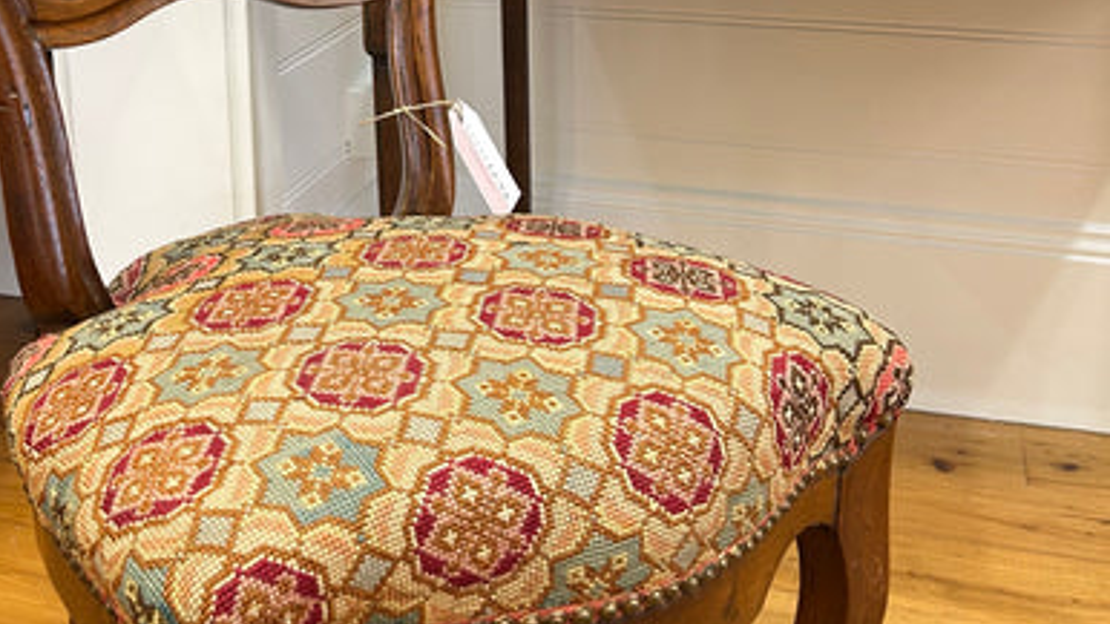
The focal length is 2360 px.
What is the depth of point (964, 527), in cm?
200.2
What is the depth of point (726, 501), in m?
1.28
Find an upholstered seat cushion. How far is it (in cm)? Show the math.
Pixel: (429, 432)
Opposite edges: (24, 475), (904, 381)
Apparent size = sqrt((904 - 24)^2 + (475 - 381)^2) = 885 px
Real size: about 48.2 cm
Depth = focal length * real size / apparent size = 2360 * 48.2 / 885 = 128.5 cm
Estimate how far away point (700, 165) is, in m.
2.29
